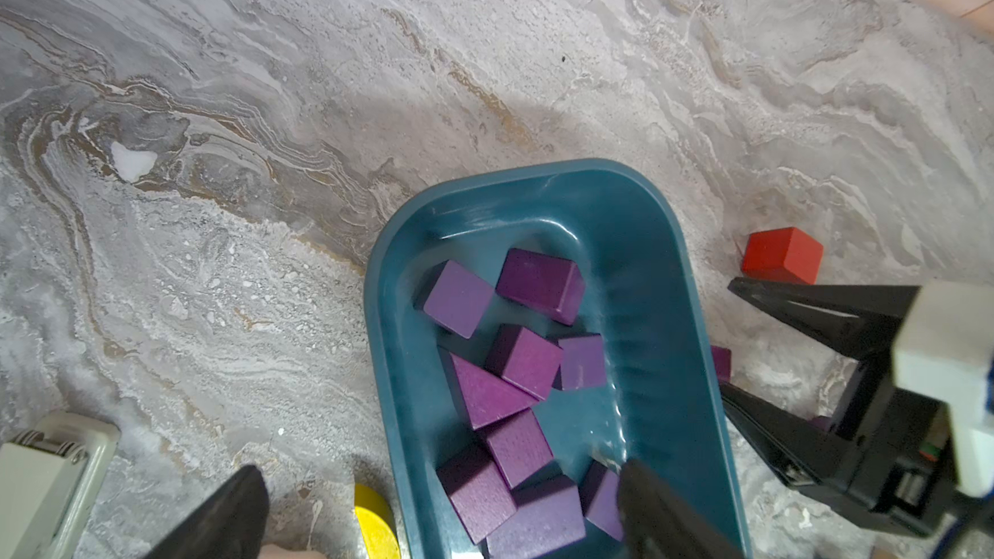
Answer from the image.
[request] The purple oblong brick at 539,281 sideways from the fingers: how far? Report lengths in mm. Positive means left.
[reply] -58
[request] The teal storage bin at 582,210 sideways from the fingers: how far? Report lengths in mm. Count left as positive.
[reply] -85
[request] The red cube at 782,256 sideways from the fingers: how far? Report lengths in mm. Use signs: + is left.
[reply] -230
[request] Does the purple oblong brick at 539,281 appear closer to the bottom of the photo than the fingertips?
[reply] no
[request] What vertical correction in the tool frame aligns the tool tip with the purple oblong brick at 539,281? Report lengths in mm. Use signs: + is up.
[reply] -25
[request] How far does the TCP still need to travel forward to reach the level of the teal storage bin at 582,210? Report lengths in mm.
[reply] 158
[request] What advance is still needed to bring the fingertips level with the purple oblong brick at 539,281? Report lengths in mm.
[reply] 136
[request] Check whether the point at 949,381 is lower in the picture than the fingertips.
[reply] no
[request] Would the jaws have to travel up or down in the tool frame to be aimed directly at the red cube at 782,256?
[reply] down
